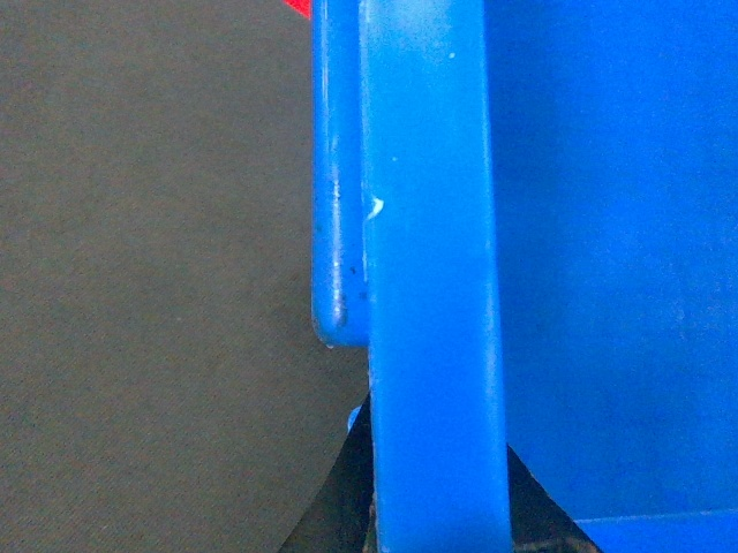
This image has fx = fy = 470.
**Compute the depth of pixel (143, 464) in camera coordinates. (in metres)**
Roughly 0.303 m

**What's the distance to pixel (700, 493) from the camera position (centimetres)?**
Roughly 21.8 cm

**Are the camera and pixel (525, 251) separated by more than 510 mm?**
No

